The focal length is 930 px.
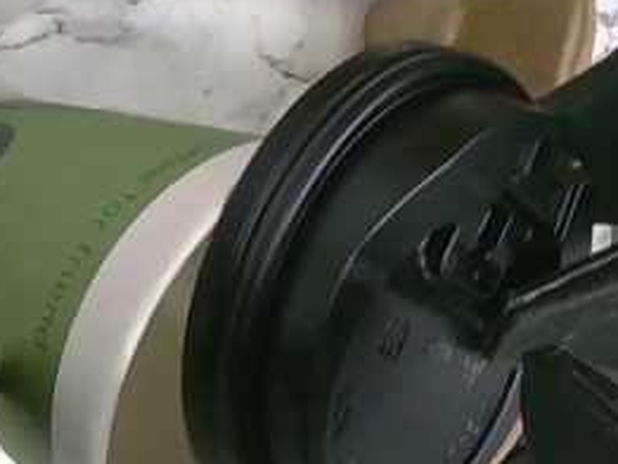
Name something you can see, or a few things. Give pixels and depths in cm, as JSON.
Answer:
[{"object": "lid", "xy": [361, 313], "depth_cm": 13.3}, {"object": "cup", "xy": [41, 254], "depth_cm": 14.4}]

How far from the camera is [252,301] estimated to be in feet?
0.431

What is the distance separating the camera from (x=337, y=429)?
0.137m

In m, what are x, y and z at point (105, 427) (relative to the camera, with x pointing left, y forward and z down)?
(0.028, 0.125, 0.027)

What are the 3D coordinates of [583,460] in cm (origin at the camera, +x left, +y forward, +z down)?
(-3.5, 11.9, 2.9)

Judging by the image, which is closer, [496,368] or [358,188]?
[358,188]

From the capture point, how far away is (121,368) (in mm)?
125

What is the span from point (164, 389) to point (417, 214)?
48 mm

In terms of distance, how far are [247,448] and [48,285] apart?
0.039 meters

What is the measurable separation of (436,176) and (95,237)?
0.169 ft

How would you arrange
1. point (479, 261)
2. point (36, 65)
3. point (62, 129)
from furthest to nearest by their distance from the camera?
point (36, 65) > point (62, 129) > point (479, 261)

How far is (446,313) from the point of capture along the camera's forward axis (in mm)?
151

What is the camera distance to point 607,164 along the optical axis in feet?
0.649

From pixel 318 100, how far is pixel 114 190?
3.5 centimetres

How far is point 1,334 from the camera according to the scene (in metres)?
0.143

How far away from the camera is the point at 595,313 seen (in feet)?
0.525

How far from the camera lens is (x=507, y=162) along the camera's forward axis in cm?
14.9

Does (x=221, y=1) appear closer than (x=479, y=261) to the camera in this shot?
No
